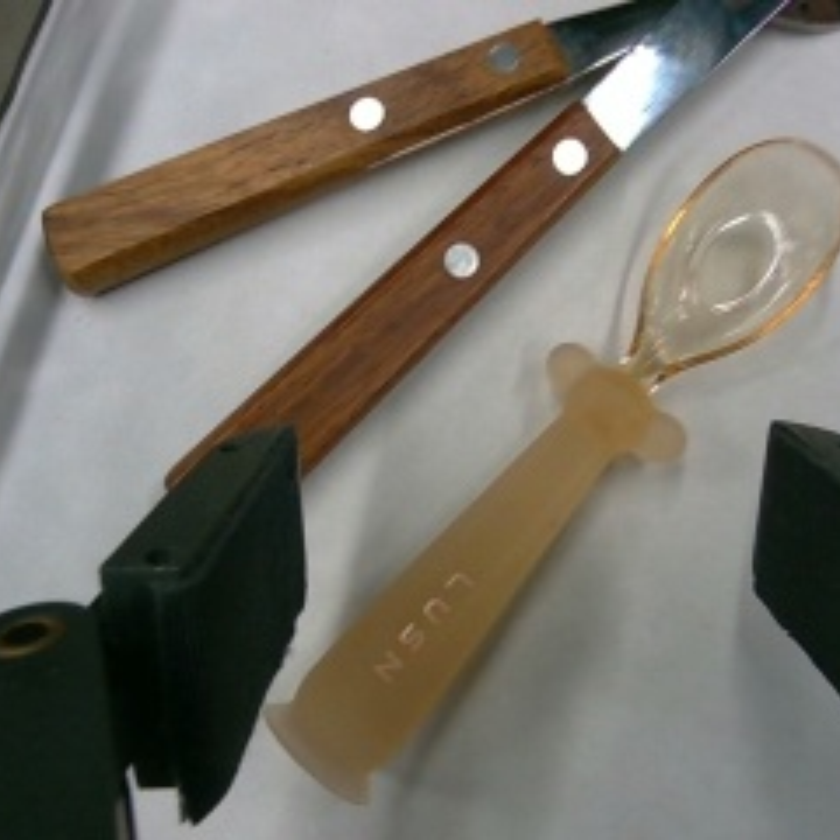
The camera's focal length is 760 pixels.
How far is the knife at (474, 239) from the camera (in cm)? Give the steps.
Actual size ≈ 1.3 cm
Edges: (452, 215), (504, 272)
Size in pixels = √((504 − 452)² + (272 − 215)²) = 77 px
Depth = focal length × actual size ÷ size in pixels = 760 × 1.3 ÷ 77 = 12.8 cm
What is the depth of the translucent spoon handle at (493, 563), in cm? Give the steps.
Actual size ≈ 7.9 cm
Edges: (305, 767), (645, 400)
Size in pixels = √((645 − 305)² + (767 − 400)²) = 500 px
Depth = focal length × actual size ÷ size in pixels = 760 × 7.9 ÷ 500 = 12.0 cm
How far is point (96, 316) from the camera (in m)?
0.140
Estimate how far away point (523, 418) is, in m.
0.137
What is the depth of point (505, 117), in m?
0.149
